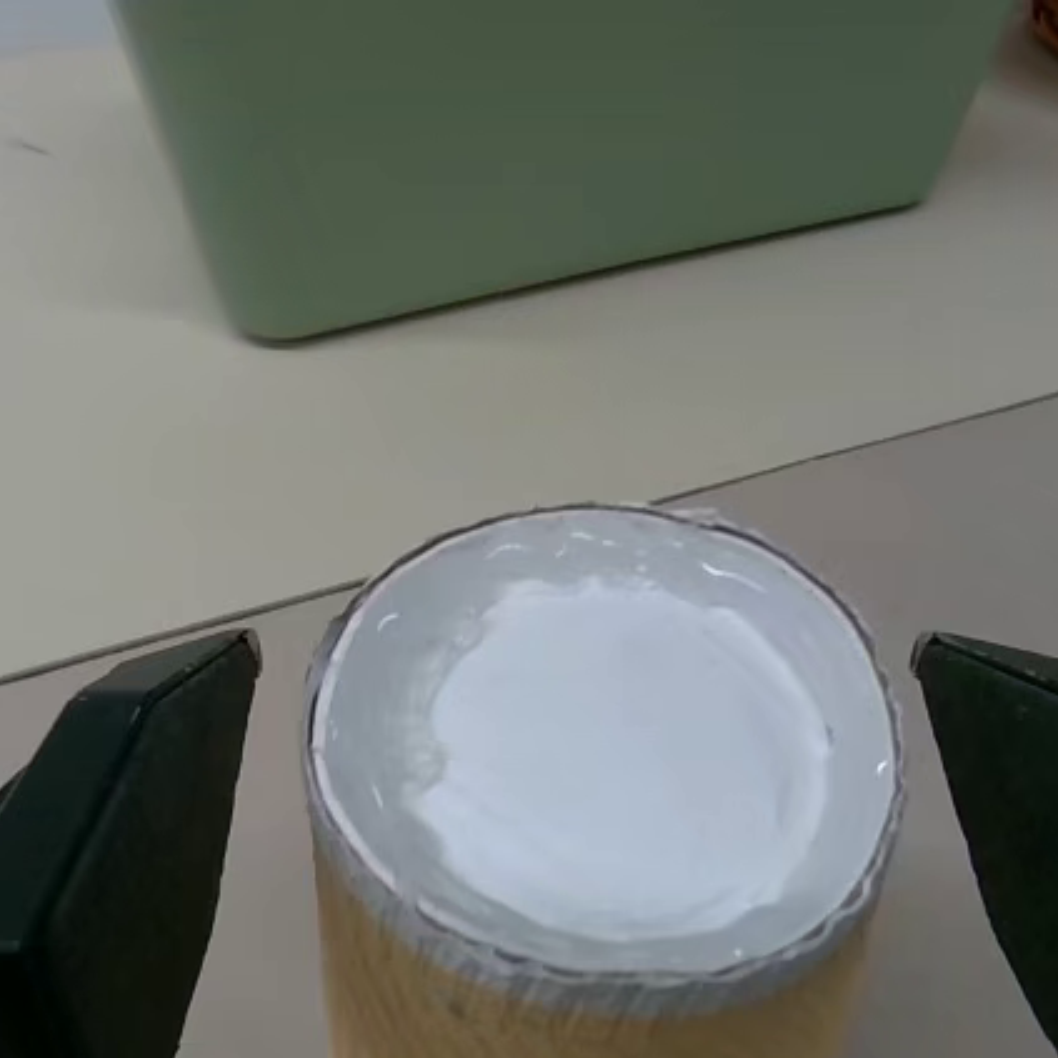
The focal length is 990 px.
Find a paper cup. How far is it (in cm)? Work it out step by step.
Pixel: (521, 1049)
Edges: (317, 845), (889, 853)
Apparent size = sqrt((889 - 317)^2 + (853 - 845)^2) = 572 px
Actual size ≈ 4.4 cm
Distance = focal length * actual size / apparent size = 990 * 4.4 / 572 = 7.6 cm
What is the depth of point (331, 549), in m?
0.215
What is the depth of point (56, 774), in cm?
6.8
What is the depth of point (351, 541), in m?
0.216
